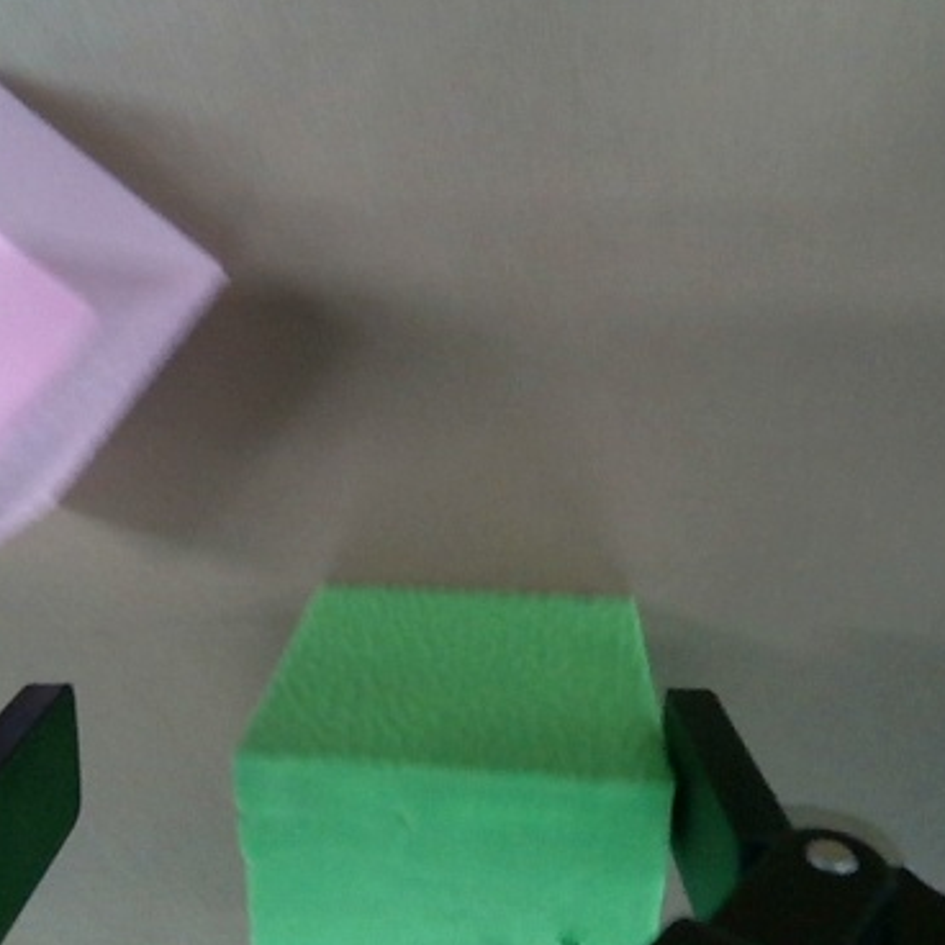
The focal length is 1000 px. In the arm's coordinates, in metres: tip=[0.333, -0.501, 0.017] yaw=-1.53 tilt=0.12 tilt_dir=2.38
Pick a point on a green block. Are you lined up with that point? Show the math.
Green block: pixel (455, 787)
Spot straight below the gripper: (369, 744)
Gap right in the image ≈ 0.015 m
Gap up in the image ≈ 0.011 m (measured parallel to the ground, though from here the point appears below the landing spot)
Image right, in the arm's axes = (cos(yaw), sin(yaw)) = (cos(-1.53), sin(-1.53)) = (0.041, -0.999)
Image up, in the arm's axes = (-sin(yaw), cos(yaw)) = (0.999, 0.041)
Move = gap right · image right + gap up · image up = 0.015 · (0.041, -0.999) + 0.011 · (0.999, 0.041) = (0.012, -0.015) m
Goal = tip + move = (0.333, -0.501) + (0.012, -0.015) = (0.345, -0.516) m
Length of the move = √(0.012² + (-0.015)²) = 0.019 m
Lined up (within 0.02 m)? 0.019 < 0.02, so yes
